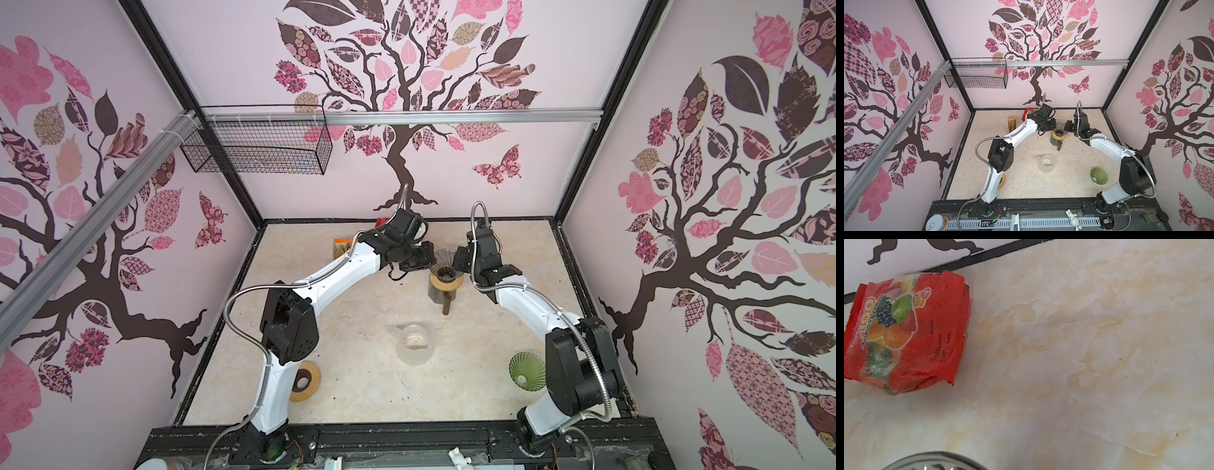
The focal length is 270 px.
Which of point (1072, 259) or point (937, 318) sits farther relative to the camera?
point (1072, 259)

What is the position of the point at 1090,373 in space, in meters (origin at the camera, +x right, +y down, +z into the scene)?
(0.062, 0.018, 0.282)

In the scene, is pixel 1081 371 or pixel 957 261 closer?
pixel 1081 371

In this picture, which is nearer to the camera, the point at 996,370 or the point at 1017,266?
the point at 996,370

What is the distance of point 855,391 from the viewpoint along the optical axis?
381mm

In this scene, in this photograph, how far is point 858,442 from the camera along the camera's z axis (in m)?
0.344

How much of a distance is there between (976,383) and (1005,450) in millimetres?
83

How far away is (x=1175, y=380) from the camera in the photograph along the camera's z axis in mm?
254

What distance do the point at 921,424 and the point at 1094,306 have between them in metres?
0.239

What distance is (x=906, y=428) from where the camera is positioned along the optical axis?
32.9cm

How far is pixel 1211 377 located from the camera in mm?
245

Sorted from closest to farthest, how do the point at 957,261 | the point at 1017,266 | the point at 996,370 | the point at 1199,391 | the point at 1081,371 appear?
the point at 1199,391 → the point at 1081,371 → the point at 996,370 → the point at 1017,266 → the point at 957,261

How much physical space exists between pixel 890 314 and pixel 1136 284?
300mm

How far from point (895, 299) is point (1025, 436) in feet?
0.774

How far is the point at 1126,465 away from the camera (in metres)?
0.240

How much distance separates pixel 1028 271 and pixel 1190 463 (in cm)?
26.9

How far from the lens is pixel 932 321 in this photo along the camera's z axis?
0.323m

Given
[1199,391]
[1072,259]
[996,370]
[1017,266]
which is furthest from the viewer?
[1017,266]

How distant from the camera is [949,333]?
1.035ft

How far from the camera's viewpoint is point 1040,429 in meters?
0.277

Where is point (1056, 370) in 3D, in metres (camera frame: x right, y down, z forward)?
(0.029, 0.015, 0.296)

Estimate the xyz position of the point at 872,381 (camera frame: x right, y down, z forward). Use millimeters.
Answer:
(-187, 30, 326)

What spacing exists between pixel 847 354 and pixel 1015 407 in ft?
0.763
